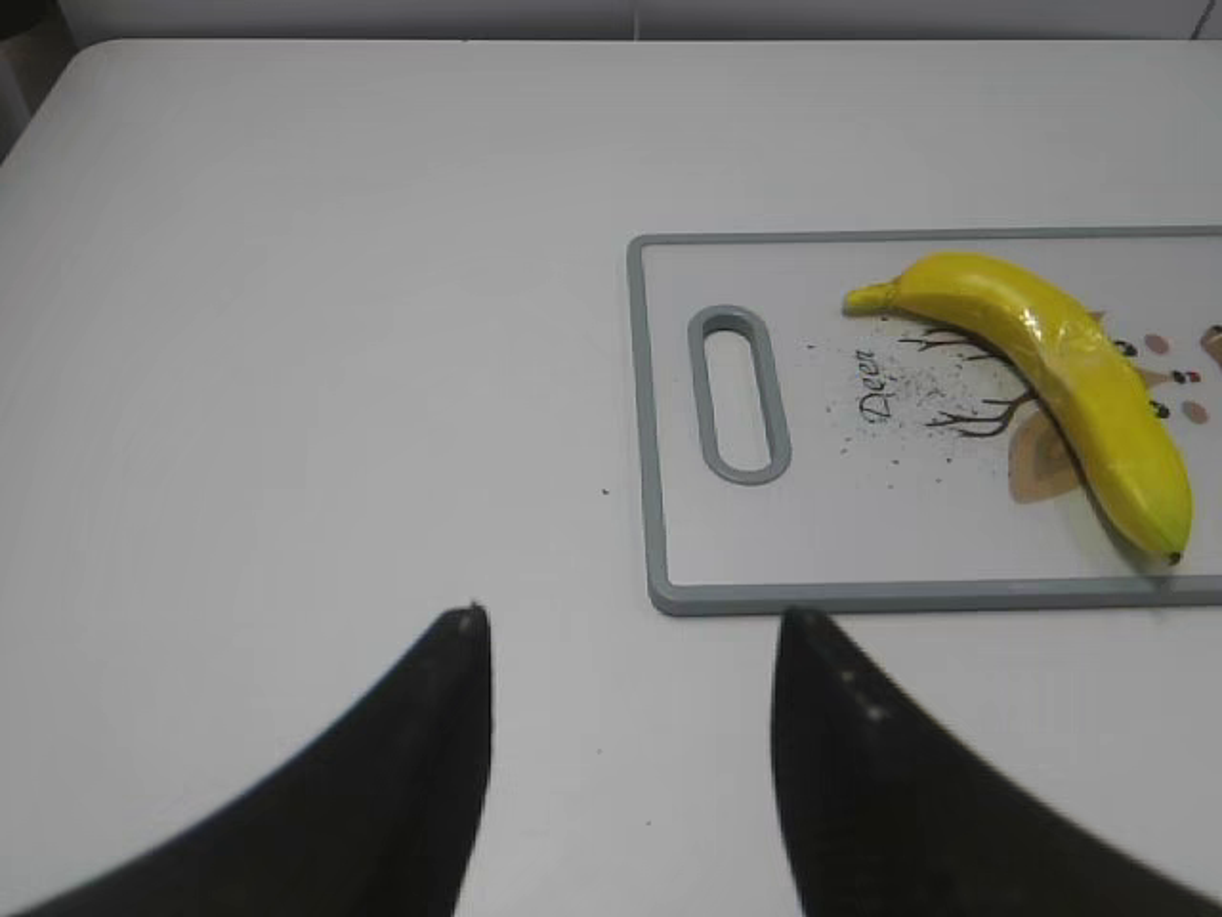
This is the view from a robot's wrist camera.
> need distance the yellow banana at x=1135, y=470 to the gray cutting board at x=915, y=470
8.3 centimeters.
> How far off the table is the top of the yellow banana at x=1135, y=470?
3.7 centimeters.
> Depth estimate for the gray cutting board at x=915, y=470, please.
40.8 centimeters.
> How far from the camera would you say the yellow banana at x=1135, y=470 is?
37.7 centimeters.
